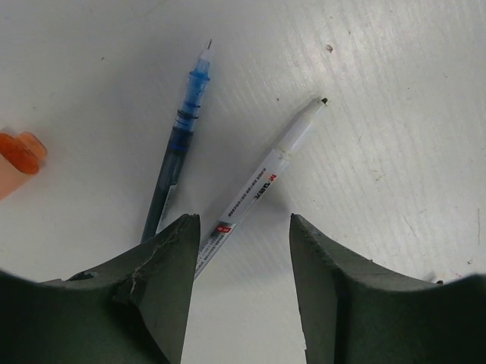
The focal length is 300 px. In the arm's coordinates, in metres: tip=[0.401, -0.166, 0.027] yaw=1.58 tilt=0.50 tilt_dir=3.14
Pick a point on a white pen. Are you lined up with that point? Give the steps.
White pen: at (266, 174)
Going straight down, the gripper lands at: (243, 219)
Gap right in the picture ≈ 0.011 m
Gap up in the picture ≈ 0.024 m
Picture right, in the arm's axes = (cos(yaw), sin(yaw)) = (cos(1.58), sin(1.58)) = (-0.009, 1.000)
Picture up, in the arm's axes = (-sin(yaw), cos(yaw)) = (-1.000, -0.009)
Move = gap right · picture right + gap up · picture up = 0.011 · (-0.009, 1.000) + 0.024 · (-1.000, -0.009) = (-0.024, 0.011) m
Goal = tip + move = (0.401, -0.166) + (-0.024, 0.011) = (0.377, -0.155) m
Length of the move = √((-0.024)² + 0.011²) = 0.026 m
Lined up (within 0.02 m)? 0.026 ≥ 0.02, so no
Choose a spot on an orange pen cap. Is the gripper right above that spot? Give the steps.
Orange pen cap: at (19, 155)
Going straight down, the gripper lands at: (243, 219)
Gap right in the picture ≈ -0.103 m
Gap up in the picture ≈ 0.035 m
Picture right, in the arm's axes = (cos(yaw), sin(yaw)) = (cos(1.58), sin(1.58)) = (-0.009, 1.000)
Picture up, in the arm's axes = (-sin(yaw), cos(yaw)) = (-1.000, -0.009)
Move = gap right · picture right + gap up · picture up = -0.103 · (-0.009, 1.000) + 0.035 · (-1.000, -0.009) = (-0.034, -0.103) m
Goal = tip + move = (0.401, -0.166) + (-0.034, -0.103) = (0.367, -0.269) m
Length of the move = √((-0.034)² + (-0.103)²) = 0.108 m
Lined up (within 0.02 m)? 0.108 ≥ 0.02, so no
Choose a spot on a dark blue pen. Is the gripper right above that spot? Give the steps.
Dark blue pen: at (181, 144)
Going straight down, the gripper lands at: (243, 219)
Gap right in the picture ≈ -0.028 m
Gap up in the picture ≈ 0.039 m
Picture right, in the arm's axes = (cos(yaw), sin(yaw)) = (cos(1.58), sin(1.58)) = (-0.009, 1.000)
Picture up, in the arm's axes = (-sin(yaw), cos(yaw)) = (-1.000, -0.009)
Move = gap right · picture right + gap up · picture up = -0.028 · (-0.009, 1.000) + 0.039 · (-1.000, -0.009) = (-0.039, -0.028) m
Goal = tip + move = (0.401, -0.166) + (-0.039, -0.028) = (0.362, -0.194) m
Length of the move = √((-0.039)² + (-0.028)²) = 0.048 m
Lined up (within 0.02 m)? 0.048 ≥ 0.02, so no
